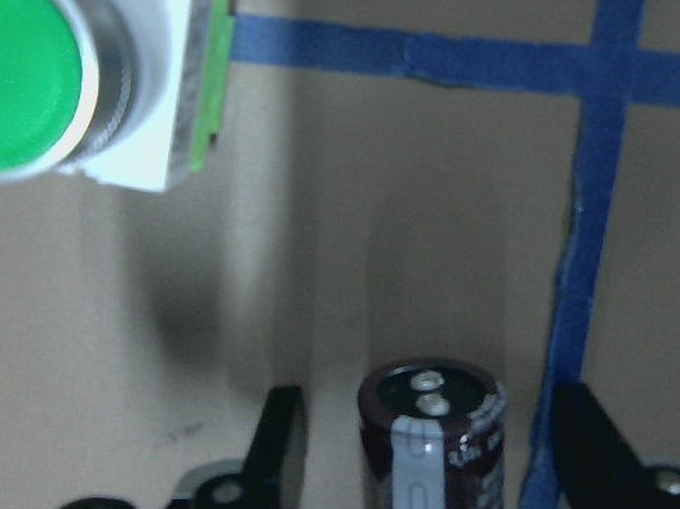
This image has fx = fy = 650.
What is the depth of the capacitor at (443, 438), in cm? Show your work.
True span ≈ 2.7 cm
Endpoints: (362, 438), (502, 438)
Span in pixels = 502 - 362 = 140 px
Distance = focal length × true span / span in pixels = 650 × 2.7 / 140 = 12.5 cm
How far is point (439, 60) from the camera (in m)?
0.135
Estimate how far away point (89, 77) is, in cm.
7.6
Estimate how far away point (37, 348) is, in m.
0.148
